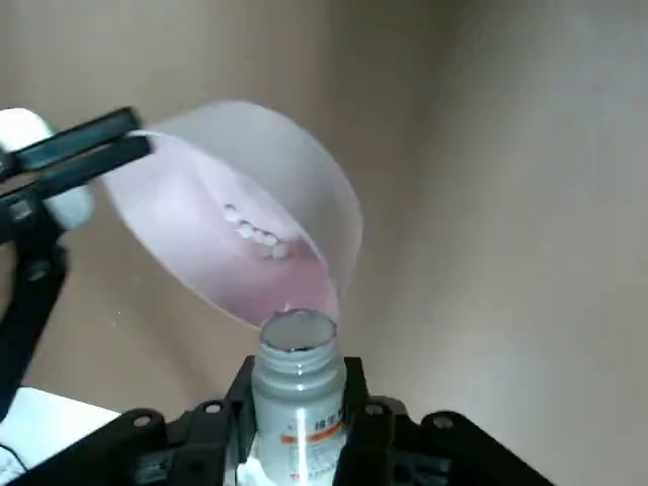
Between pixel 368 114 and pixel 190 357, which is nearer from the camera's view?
pixel 368 114

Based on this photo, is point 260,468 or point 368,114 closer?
point 260,468

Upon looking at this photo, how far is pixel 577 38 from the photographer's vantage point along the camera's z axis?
0.337m

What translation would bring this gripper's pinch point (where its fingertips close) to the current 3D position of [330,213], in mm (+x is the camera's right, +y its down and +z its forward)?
(10, -66, 20)

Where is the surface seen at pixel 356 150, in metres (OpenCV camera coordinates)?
(0.032, -0.102, 0.409)

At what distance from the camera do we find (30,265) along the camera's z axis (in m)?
0.170

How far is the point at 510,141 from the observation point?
0.375 meters

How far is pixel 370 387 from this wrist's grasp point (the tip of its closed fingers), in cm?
38.2

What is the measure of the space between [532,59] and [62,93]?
0.506m

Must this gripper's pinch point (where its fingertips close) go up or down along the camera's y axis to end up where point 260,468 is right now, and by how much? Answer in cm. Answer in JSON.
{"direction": "down", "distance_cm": 2.7}

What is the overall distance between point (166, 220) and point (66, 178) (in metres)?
0.061

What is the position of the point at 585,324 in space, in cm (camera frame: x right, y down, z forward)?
(28.1, 8.2, 42.1)

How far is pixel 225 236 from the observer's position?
23.8 cm

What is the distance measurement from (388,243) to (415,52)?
0.632 ft

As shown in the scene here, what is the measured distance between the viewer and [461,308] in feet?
1.461

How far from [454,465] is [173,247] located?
0.189m

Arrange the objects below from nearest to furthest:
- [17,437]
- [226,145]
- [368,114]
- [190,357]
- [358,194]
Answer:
[226,145], [368,114], [358,194], [190,357], [17,437]

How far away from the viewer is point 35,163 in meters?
0.161

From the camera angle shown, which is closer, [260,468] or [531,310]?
[260,468]

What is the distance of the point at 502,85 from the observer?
1.182 feet

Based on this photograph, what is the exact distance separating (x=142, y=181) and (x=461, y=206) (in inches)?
12.25

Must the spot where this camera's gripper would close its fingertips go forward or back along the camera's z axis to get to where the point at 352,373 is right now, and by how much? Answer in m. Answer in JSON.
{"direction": "back", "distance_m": 0.022}

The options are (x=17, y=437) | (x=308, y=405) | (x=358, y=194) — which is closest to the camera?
(x=308, y=405)

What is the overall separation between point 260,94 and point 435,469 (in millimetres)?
393

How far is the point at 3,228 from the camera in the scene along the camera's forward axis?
0.519 ft

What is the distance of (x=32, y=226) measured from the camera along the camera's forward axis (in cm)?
16.4

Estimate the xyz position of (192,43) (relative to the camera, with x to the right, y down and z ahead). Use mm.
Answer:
(-138, -214, 406)
